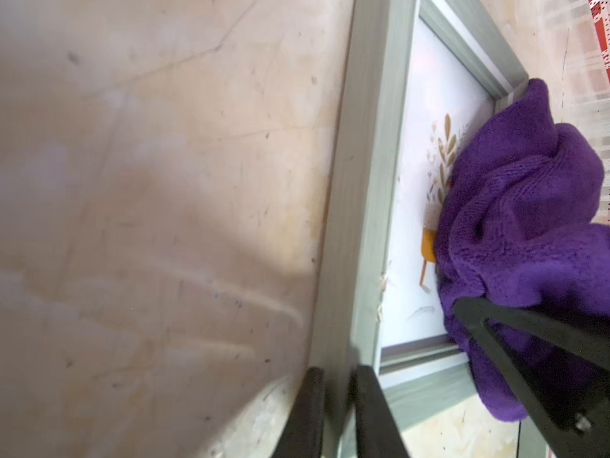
The photo places the point at [439, 142] at a depth of 143mm.
The distance between the lens and the point at [550, 311] is 110mm.
A string stretched from the point at [343, 255] to the point at [203, 361] would measure 54mm.
Along the camera's viewing axis, the point at [343, 255] is 101mm out.
The photo places the point at [203, 361] at a depth of 87mm.
Looking through the camera, the point at [254, 311] is about 95mm away.
